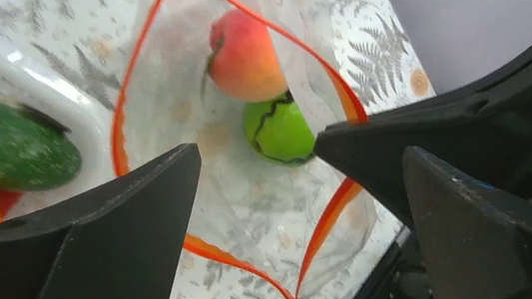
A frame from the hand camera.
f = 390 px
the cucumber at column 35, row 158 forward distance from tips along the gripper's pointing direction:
2.3 cm
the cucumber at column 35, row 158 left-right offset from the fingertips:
Left: 13.4 cm
